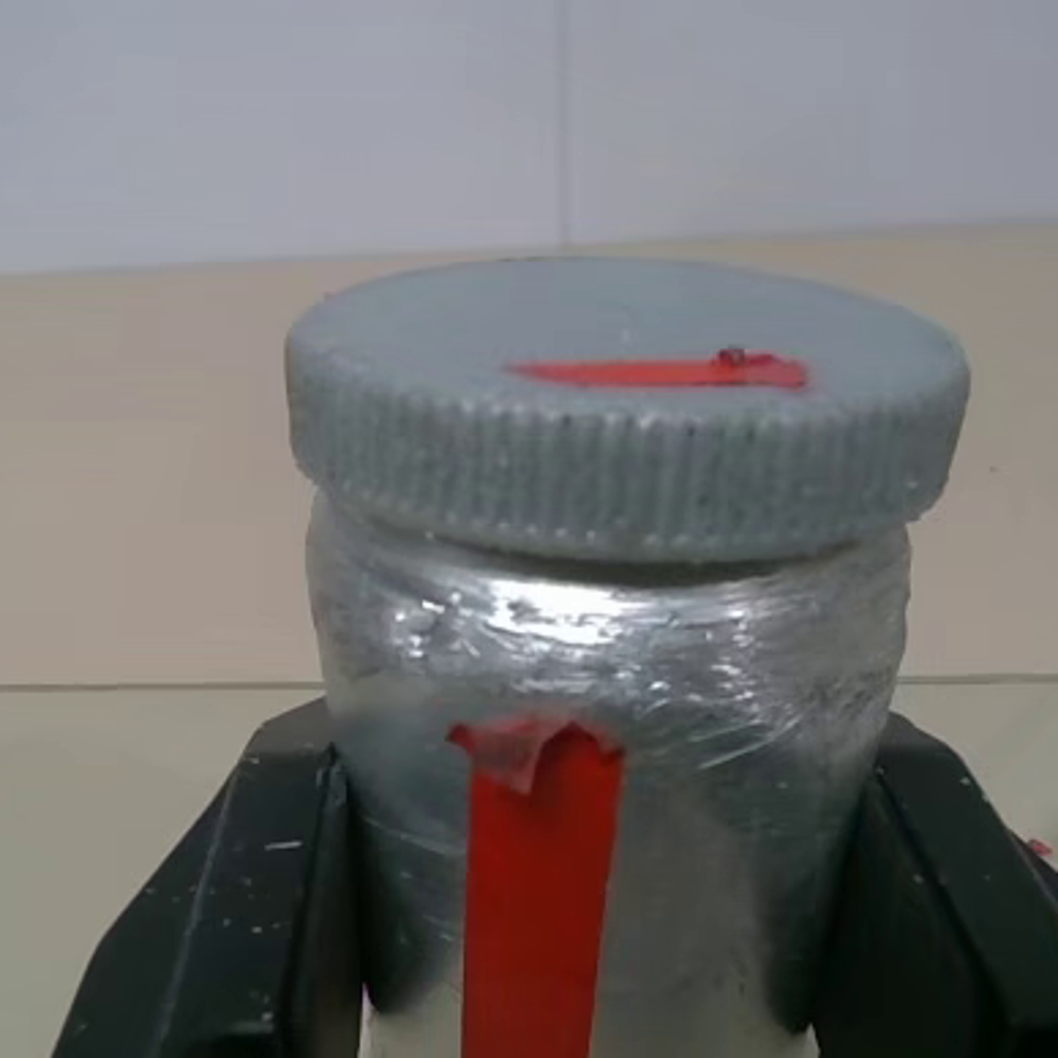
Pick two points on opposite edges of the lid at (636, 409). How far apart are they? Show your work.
Actual size ≈ 4.0 cm
Edges: (290, 393), (957, 425)
Apparent size = √((957 - 290)² + (425 - 393)²) = 668 px
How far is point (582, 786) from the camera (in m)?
0.06
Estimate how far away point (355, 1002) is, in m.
0.08
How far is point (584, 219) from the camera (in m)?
0.58
